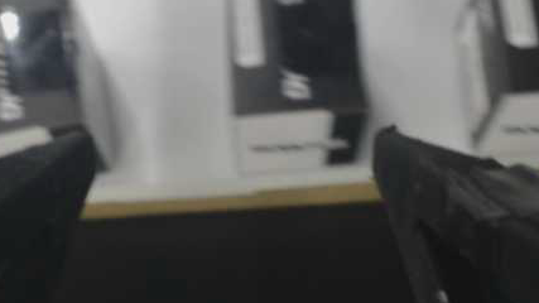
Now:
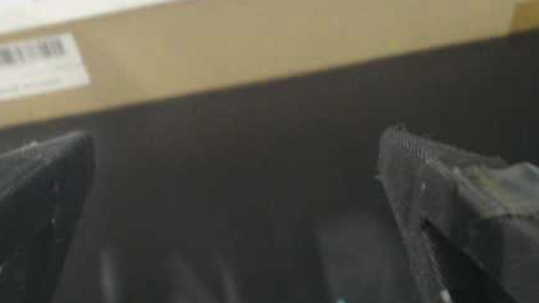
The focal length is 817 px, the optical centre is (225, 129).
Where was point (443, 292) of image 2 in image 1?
on the gripper
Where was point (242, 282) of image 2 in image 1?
out of view
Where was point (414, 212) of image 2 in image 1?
on the gripper
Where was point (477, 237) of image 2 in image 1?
on the gripper
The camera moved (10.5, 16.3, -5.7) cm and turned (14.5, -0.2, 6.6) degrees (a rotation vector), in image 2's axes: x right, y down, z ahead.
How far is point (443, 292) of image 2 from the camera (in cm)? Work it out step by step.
Same point in image 1: it moves with the camera, so can't triangulate
Depth ≈ 13.1 cm
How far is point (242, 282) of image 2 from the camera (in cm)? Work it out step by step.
Same point in image 1: out of view, so can't triangulate
Depth ≈ 40.0 cm
